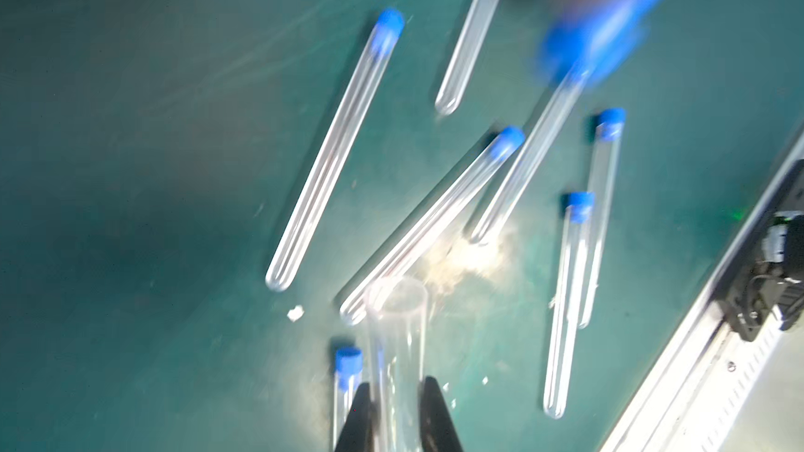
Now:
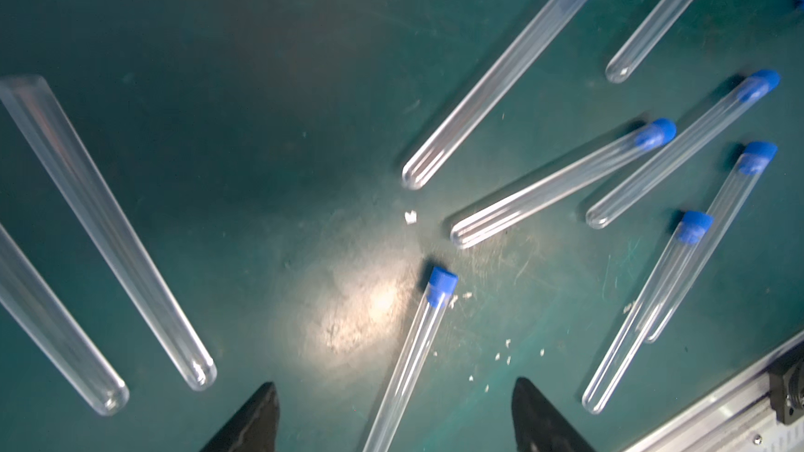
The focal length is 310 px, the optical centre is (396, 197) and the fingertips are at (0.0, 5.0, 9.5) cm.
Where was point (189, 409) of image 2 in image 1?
out of view
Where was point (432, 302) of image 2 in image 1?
[344, 388]
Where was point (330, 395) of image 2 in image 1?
out of view
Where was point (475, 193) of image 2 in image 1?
[354, 262]
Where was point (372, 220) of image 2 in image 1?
[255, 333]
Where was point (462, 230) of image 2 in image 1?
[354, 303]
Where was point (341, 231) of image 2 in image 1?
[227, 358]
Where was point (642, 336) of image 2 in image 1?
[573, 324]
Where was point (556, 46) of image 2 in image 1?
[381, 102]
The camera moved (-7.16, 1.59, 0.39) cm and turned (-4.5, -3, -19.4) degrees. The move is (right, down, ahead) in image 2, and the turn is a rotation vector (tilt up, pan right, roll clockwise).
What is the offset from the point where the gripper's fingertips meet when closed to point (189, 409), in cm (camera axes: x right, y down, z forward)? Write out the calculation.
Match in image 1: out of view, so can't triangulate
Estimated depth ≈ 17.2 cm
Right of the camera ≈ -11.5 cm
Down from the camera ≈ 11.0 cm
Offset = (right, down, depth) − fingertips = (-11.5, 11.0, 17.2) − (0.0, 5.0, 9.5) = (-11.5, 6.0, 7.7) cm
Between the fingers? no
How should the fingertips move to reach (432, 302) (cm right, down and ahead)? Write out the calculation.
Match in image 1: (344, 388)
Lens distortion: small
Corrected for the turn = (344, 388) rotated by (4.5, 3, 19.4) degrees = (309, 331)
Shift in x = 309 − 432 = -123 px
Pixels from centre = 309 − 396 = -87 px
Depth = (focal length × move right − pixels from centre × move ahead) ÷ shift = (310 × (-7.16) − (-87) × 0.39) ÷ (-123) = (-2219.6 − (-33.93)) ÷ (-123) = -2185.67 ÷ (-123) = 17.8 cm
Right of the camera ≈ 2.1 cm
Down from the camera ≈ 5.6 cm
Offset = (right, down, depth) − fingertips = (2.1, 5.6, 17.8) − (0.0, 5.0, 9.5) = (2.1, 0.6, 8.3) cm
Between the fingers? no
